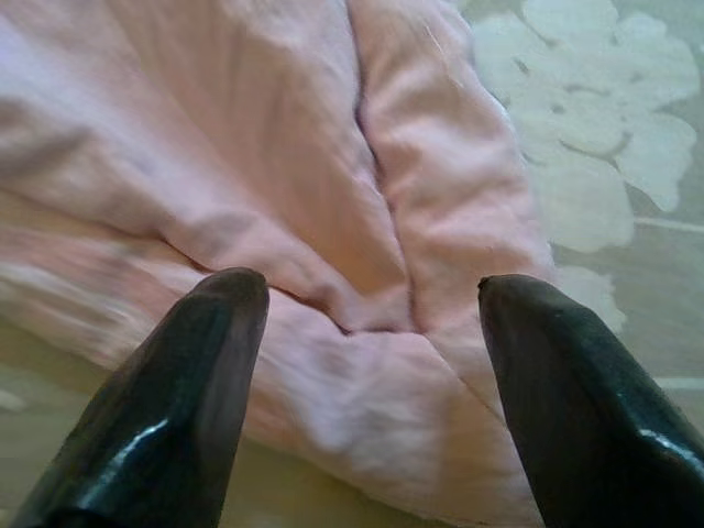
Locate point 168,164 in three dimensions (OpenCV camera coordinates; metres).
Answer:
(-0.055, -0.028, 0.134)

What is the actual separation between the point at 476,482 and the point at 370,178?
89 mm

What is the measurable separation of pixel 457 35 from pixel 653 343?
0.121 m

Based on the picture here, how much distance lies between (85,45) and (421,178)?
0.121 metres

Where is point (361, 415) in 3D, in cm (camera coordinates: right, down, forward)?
(0.3, 4.3, 11.6)

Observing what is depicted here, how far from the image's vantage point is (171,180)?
13.1 centimetres

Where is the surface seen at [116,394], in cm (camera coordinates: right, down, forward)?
(-3.2, 1.9, 5.9)

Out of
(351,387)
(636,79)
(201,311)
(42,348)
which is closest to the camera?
(201,311)

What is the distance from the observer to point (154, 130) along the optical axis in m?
0.138

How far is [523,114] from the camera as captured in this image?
0.550 ft

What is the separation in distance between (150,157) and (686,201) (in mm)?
185

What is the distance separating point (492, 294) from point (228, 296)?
0.061 meters

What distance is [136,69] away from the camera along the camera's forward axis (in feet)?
0.473

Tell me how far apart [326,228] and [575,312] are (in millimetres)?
77

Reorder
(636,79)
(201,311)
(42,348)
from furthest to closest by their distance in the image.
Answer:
(636,79) → (42,348) → (201,311)

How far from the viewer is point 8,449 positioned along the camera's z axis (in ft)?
0.475

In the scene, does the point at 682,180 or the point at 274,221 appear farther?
the point at 682,180

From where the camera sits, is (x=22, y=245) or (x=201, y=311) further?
(x=22, y=245)

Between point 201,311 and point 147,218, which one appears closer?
point 201,311

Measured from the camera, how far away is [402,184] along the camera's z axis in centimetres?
13.4

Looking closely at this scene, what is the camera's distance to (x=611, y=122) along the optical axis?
0.166 meters

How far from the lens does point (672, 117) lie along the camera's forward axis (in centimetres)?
16.6

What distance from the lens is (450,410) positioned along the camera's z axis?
115mm
